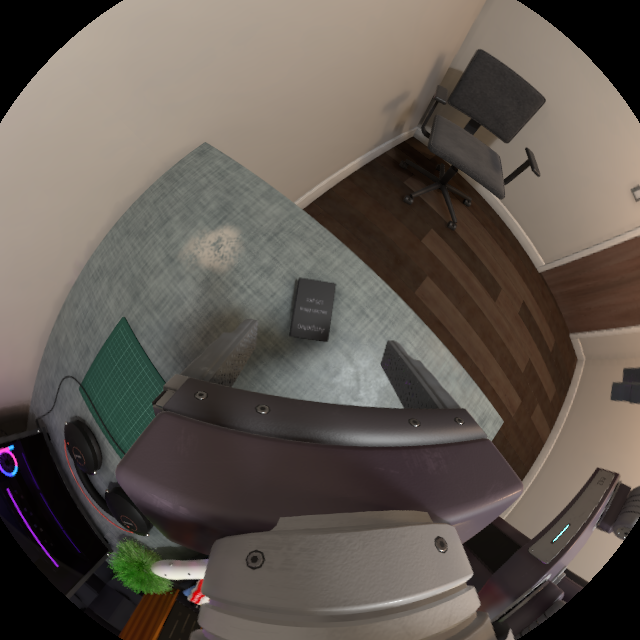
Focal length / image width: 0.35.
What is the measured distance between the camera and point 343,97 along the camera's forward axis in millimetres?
537

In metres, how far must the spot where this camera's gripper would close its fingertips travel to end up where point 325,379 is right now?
0.138

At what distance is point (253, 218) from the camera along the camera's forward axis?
326 mm

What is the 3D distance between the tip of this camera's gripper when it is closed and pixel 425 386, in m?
0.093

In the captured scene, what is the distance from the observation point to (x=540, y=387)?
112.9 centimetres

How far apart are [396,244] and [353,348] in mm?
994

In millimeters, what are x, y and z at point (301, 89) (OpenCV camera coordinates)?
(-54, -667, 410)

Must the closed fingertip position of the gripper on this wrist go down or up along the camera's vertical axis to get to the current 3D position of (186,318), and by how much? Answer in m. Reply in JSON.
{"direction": "up", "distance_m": 0.022}

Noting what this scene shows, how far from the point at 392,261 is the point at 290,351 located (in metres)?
0.969

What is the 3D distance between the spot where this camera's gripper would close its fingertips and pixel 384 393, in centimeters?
18.1

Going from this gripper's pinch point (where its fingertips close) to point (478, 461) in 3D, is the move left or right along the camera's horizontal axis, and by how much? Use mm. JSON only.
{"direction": "right", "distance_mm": 47}

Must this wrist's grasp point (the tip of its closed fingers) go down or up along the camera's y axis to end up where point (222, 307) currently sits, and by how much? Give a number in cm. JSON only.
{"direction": "up", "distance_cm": 3.8}

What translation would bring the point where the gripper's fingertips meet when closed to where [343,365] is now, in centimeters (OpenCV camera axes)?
(3.1, 4.4, 12.7)

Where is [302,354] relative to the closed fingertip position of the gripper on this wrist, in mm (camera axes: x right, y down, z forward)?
(-26, 28, 124)

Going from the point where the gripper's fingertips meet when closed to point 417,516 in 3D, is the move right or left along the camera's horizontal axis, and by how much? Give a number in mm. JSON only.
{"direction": "right", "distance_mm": 19}

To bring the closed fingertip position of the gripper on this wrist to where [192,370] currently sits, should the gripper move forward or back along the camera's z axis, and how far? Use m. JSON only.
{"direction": "back", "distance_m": 0.094}

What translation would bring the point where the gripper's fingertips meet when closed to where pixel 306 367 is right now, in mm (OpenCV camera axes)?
(-20, 46, 123)

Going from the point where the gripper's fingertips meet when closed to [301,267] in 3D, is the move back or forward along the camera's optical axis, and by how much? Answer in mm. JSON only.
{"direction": "forward", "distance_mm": 138}

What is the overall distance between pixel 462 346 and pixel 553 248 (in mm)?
1194

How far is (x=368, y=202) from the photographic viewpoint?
3.749 ft
